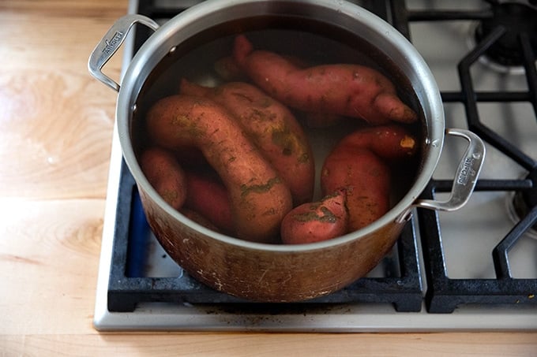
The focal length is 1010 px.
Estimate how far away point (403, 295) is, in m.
0.899
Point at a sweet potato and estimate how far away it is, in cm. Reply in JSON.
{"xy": [324, 86], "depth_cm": 92.1}
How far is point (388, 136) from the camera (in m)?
0.894
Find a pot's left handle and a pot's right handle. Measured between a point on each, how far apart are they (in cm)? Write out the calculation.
Pot's left handle: pixel (114, 46), depth ≈ 87.1 cm
Pot's right handle: pixel (461, 174), depth ≈ 82.3 cm
Offset across the image ≈ 31.1 cm
Depth offset = 87.1 - 82.3 = 4.8 cm
Straight-line distance = √(offset across the image² + depth offset²) = √(31.1² + 4.8²) = 31.5 cm
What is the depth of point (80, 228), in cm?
97.2
